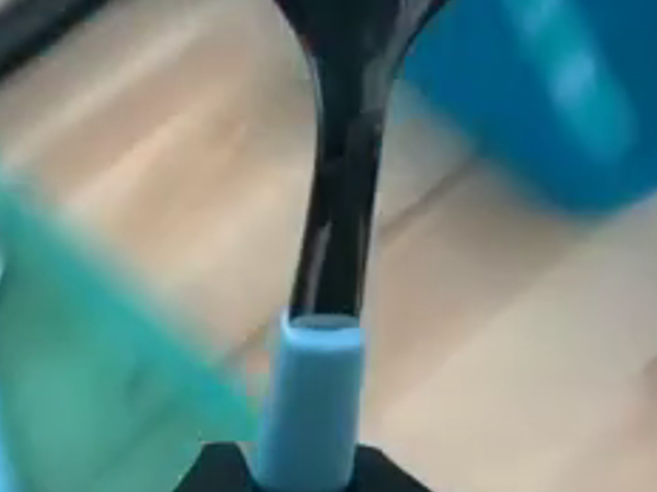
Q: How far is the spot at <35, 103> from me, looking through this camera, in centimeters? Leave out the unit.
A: 33.8
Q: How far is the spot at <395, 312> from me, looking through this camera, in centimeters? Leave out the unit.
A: 32.0
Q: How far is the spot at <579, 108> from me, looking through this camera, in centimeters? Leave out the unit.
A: 34.4
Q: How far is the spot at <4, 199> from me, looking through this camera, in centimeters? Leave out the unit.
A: 31.7
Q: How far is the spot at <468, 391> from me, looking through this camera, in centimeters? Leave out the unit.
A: 31.3
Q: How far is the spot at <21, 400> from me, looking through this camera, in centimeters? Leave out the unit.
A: 30.2
